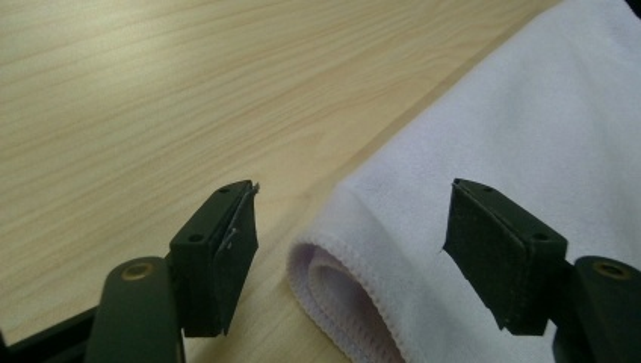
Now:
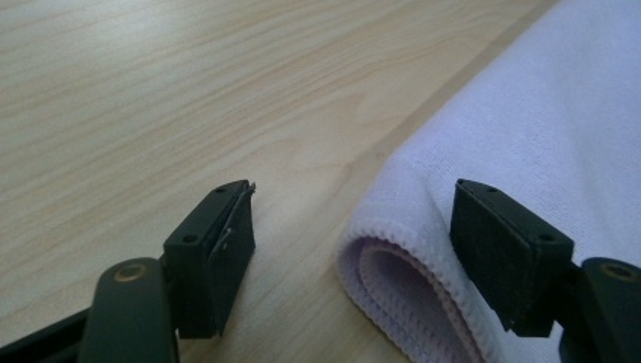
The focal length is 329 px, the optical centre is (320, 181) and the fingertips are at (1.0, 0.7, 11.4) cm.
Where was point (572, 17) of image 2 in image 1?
[510, 60]
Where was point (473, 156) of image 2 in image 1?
[410, 182]
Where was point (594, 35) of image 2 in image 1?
[530, 76]
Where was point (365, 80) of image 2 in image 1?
[325, 120]
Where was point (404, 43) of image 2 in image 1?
[362, 85]
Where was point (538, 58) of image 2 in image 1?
[473, 97]
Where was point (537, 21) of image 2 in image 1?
[481, 64]
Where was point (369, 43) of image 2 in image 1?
[331, 85]
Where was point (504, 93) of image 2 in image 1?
[441, 127]
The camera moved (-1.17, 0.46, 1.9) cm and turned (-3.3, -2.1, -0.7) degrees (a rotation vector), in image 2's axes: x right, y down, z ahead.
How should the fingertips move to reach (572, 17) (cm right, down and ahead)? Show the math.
In image 1: (510, 60)
Lens distortion: small
Corrected for the turn = (510, 60) rotated by (3.3, 2.1, 0.7) degrees = (533, 37)
Disparity in x = 533 - 572 = -39 px
Pixels from centre = 533 - 320 = 213 px
Depth = (focal length * move right - pixels from centre * move ahead) / disparity = (329 * (-1.17) - 213 * 1.9) / (-39) = (-384.93 - 404.7) / (-39) = -789.63 / (-39) = 20.2 cm
Right of the camera: about 15.6 cm
Down from the camera: about -10.2 cm
Offset = (right, down, depth) - fingertips = (15.6, -10.2, 20.2) - (1.0, 0.7, 11.4) = (14.6, -10.9, 8.8) cm
Is that point where the fingertips would close? no
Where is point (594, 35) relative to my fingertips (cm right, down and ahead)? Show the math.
In image 1: (530, 76)
Lens distortion: small
Corrected for the turn = (530, 76) rotated by (3.3, 2.1, 0.7) degrees = (553, 55)
Disparity in x = 553 - 594 = -41 px
Pixels from centre = 553 - 320 = 233 px
Depth = (focal length * move right - pixels from centre * move ahead) / disparity = (329 * (-1.17) - 233 * 1.9) / (-41) = (-384.93 - 442.7) / (-41) = -827.63 / (-41) = 20.2 cm
Right of the camera: about 17.0 cm
Down from the camera: about -9.1 cm
Offset = (right, down, depth) - fingertips = (17.0, -9.1, 20.2) - (1.0, 0.7, 11.4) = (16.0, -9.8, 8.8) cm
Is that point where the fingertips would close? no
